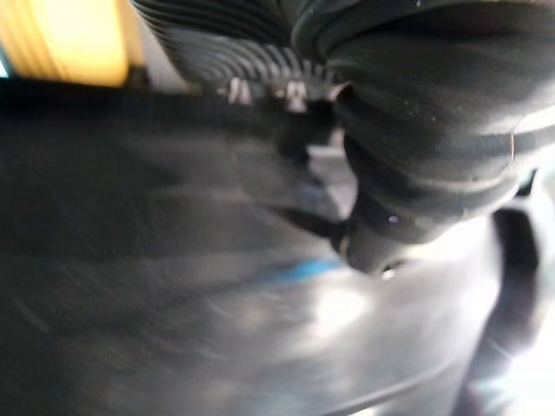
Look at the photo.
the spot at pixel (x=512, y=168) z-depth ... 7 centimeters
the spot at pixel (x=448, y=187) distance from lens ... 8 centimeters
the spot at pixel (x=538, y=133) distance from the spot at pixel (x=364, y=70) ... 5 centimeters
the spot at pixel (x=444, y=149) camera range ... 8 centimeters
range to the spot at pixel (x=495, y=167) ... 7 centimeters
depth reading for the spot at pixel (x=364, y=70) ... 7 centimeters
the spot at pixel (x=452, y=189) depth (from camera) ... 8 centimeters
